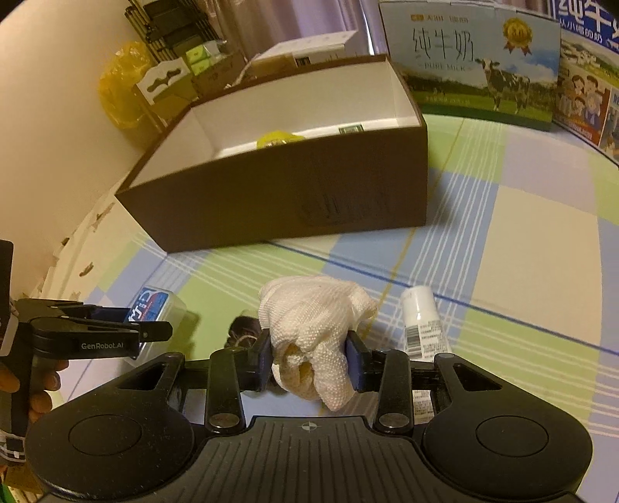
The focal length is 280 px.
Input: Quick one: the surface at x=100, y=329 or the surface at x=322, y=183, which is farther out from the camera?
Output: I think the surface at x=322, y=183.
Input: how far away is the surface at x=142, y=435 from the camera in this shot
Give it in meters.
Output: Roughly 0.046 m from the viewpoint.
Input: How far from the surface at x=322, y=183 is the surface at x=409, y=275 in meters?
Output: Around 0.115 m, point to point.
